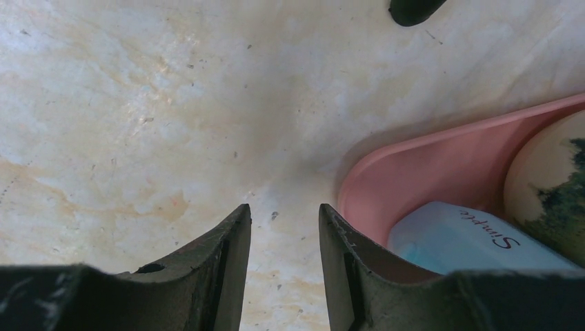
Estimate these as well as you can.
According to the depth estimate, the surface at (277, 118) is 15.5 cm from the camera.
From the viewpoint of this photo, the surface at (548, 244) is 15.4 cm away.
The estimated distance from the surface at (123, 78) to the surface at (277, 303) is 16.6 cm.
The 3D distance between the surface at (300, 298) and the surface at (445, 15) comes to 19.2 cm.
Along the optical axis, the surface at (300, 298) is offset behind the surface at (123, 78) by 7.2 cm.
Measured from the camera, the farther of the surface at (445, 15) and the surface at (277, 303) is the surface at (277, 303).
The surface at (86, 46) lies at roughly 12.8 cm from the camera.
